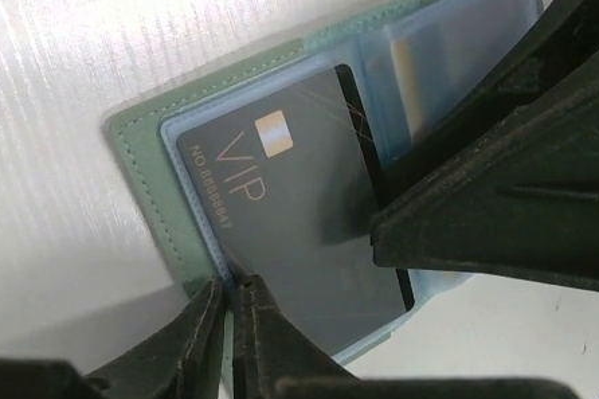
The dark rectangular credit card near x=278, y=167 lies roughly 1.4 inches from the fingertips.
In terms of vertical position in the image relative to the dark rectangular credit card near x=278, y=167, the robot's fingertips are further down.
